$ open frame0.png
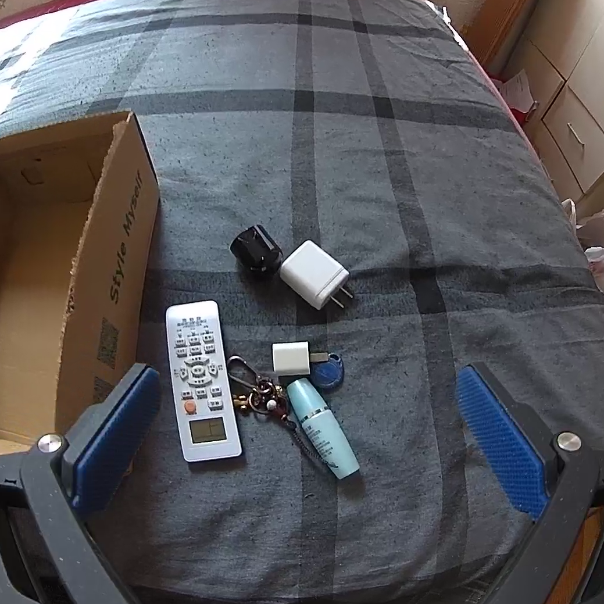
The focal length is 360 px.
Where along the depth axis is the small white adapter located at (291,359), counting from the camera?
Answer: Roughly 10.9 inches.
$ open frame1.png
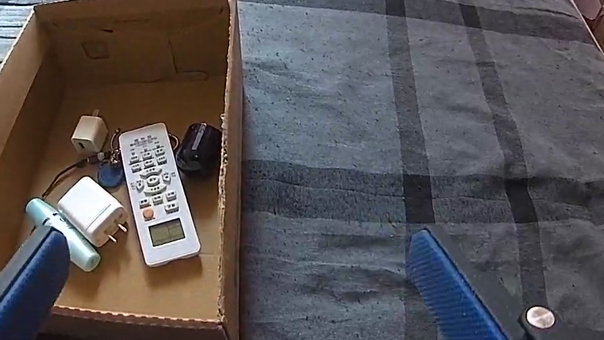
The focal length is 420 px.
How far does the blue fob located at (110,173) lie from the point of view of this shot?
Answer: Depth: 14.9 inches.
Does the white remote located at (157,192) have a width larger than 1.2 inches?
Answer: yes
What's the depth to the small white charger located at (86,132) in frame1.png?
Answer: Looks like 15.1 inches.
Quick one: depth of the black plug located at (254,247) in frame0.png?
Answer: 12.4 inches or so.
